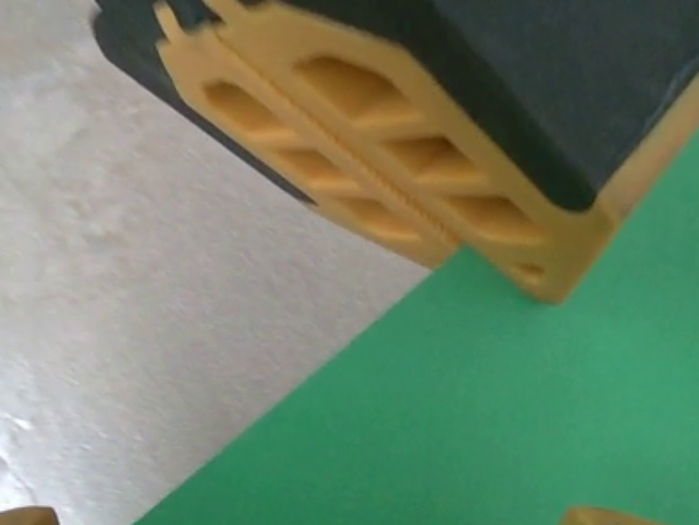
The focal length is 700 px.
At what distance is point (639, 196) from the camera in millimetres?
70

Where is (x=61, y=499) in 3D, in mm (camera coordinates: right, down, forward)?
(-58, 48, 136)

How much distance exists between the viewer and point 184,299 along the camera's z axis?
0.147m

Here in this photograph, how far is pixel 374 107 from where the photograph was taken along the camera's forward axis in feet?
0.216

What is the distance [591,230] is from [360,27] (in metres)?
0.032

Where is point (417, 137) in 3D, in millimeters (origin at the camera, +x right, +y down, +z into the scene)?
(6, -12, 68)

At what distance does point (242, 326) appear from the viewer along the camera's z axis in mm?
145

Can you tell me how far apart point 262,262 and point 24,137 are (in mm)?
65

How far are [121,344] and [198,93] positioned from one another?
3.20 inches

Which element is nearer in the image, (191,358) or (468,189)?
(468,189)

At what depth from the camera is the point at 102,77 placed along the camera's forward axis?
0.533ft

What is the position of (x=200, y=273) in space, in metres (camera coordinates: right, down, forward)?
(-0.032, 0.002, 0.148)

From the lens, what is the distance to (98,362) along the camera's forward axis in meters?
0.144

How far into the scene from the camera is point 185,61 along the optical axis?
0.074 metres

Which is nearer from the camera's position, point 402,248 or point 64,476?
point 402,248

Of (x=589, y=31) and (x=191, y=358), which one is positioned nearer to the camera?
(x=589, y=31)

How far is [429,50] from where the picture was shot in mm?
53

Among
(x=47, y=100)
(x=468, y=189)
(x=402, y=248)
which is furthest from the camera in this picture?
(x=47, y=100)

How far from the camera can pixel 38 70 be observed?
0.164 metres

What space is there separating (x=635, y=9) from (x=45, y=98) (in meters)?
0.139

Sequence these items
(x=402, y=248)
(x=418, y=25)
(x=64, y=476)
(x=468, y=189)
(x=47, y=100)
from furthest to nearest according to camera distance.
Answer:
(x=47, y=100), (x=64, y=476), (x=402, y=248), (x=468, y=189), (x=418, y=25)

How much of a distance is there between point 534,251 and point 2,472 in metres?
0.117

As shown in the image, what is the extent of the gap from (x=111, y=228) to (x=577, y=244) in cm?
10.9
